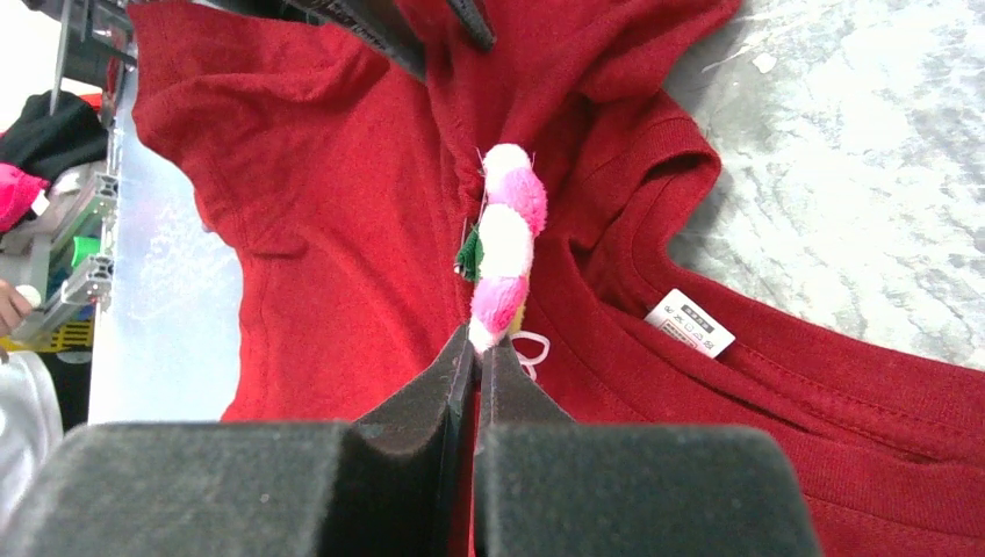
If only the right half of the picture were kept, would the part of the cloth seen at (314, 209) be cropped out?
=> Yes.
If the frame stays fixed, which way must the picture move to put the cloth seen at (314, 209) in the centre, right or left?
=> Right.
